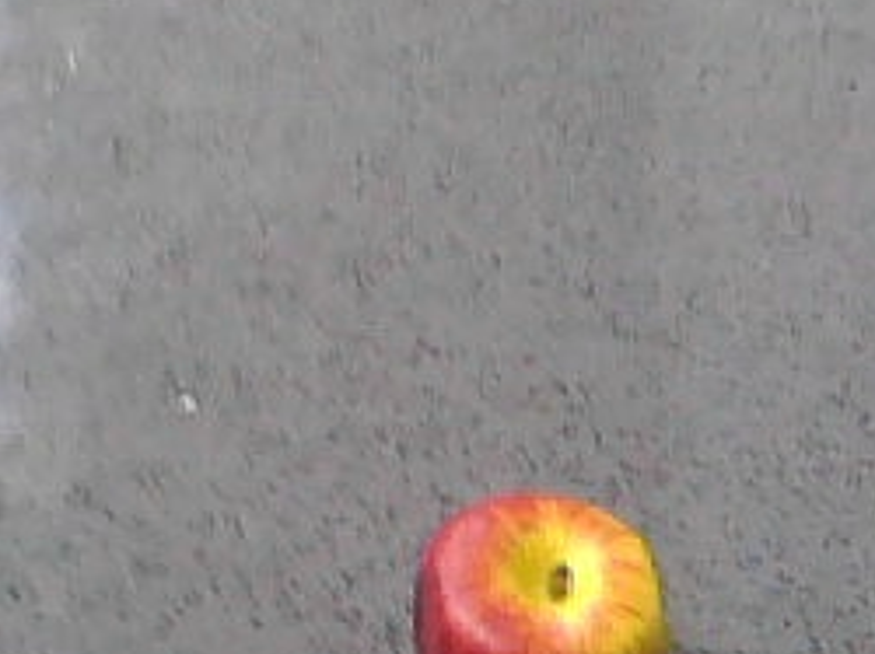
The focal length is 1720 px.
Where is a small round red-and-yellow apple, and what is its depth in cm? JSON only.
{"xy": [544, 645], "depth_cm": 43.3}
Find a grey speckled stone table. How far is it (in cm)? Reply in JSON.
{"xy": [607, 47], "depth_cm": 78.7}
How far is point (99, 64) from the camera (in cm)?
72.4
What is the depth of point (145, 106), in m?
0.703
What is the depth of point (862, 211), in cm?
70.8
